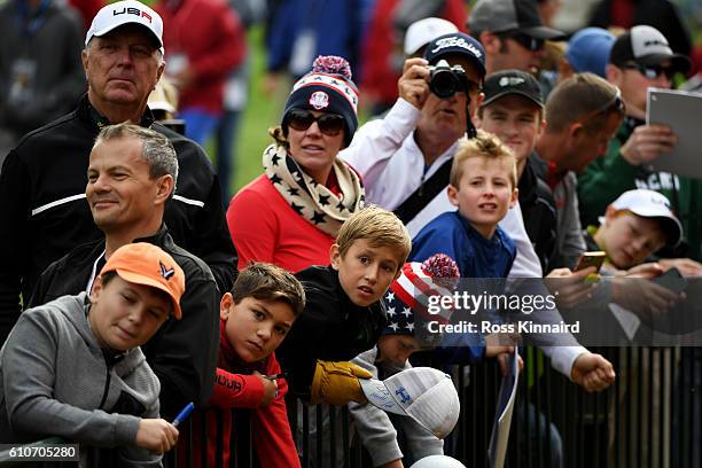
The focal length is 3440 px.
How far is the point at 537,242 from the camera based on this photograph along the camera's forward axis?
1637 cm

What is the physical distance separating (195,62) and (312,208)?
17.4 metres

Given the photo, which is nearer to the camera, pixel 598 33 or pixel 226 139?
pixel 598 33

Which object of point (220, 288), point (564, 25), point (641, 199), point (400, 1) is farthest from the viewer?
point (564, 25)

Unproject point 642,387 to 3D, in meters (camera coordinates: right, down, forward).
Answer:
(1.40, 0.74, 16.52)

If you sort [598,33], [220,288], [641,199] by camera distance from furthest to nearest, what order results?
[598,33]
[641,199]
[220,288]

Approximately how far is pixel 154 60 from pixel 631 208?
4.59m

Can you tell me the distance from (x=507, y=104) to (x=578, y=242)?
1.36 m

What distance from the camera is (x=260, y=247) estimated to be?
13.4 metres

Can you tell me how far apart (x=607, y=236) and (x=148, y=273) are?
726cm

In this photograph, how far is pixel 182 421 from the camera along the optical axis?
37.4 ft

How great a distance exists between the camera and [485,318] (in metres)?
14.3

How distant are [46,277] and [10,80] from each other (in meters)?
18.8

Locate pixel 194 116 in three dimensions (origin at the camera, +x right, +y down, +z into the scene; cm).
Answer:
(-144, -108, 3158)

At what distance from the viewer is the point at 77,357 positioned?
1018 cm

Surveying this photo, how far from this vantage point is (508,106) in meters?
16.2

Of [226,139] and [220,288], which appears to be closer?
[220,288]

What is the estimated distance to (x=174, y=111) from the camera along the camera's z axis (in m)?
16.9

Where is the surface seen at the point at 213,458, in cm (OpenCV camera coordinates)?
(-47, 77, 1187)

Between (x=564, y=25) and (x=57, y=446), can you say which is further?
(x=564, y=25)

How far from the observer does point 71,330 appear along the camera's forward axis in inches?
402

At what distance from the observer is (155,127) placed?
502 inches

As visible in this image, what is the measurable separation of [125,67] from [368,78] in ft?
70.9
